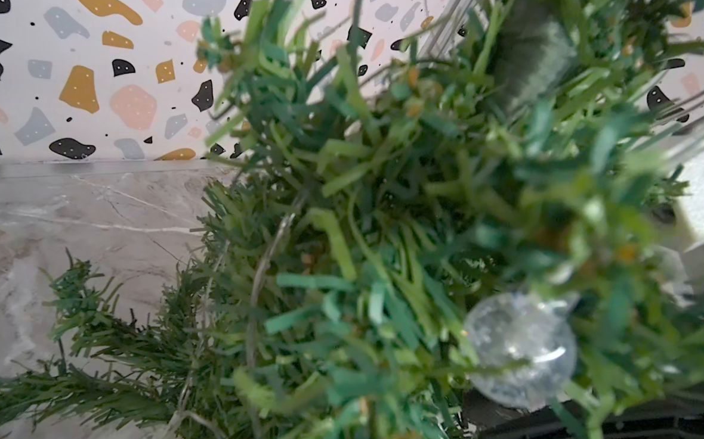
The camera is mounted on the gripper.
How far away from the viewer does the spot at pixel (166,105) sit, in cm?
About 52.4 centimeters
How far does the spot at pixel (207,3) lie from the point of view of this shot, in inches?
About 18.8 inches
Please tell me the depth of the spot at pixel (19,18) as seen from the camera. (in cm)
About 37.0 centimeters
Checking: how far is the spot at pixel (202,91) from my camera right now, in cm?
About 54.5 centimeters
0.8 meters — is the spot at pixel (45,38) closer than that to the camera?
Yes
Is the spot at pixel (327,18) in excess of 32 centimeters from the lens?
Yes
